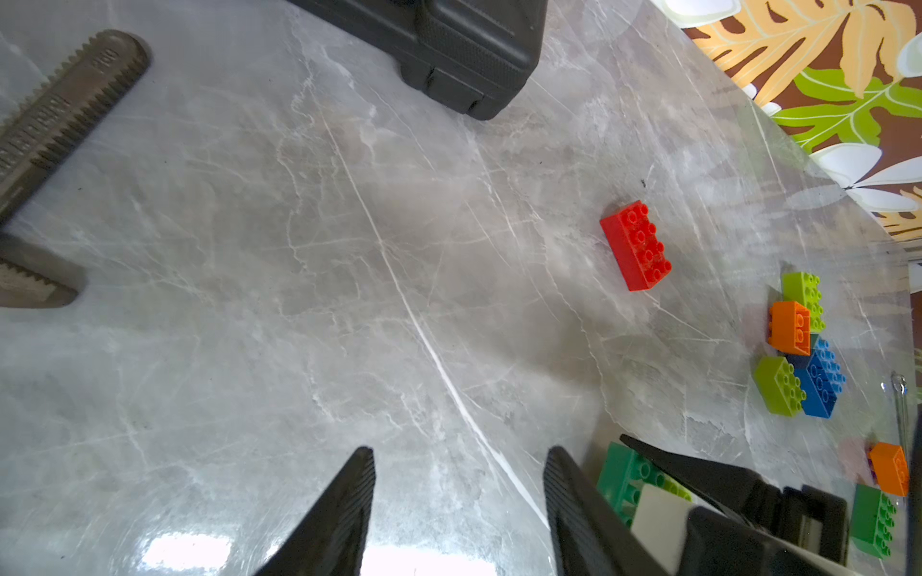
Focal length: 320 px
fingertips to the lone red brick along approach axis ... 185 mm
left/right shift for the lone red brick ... 145 mm to the right
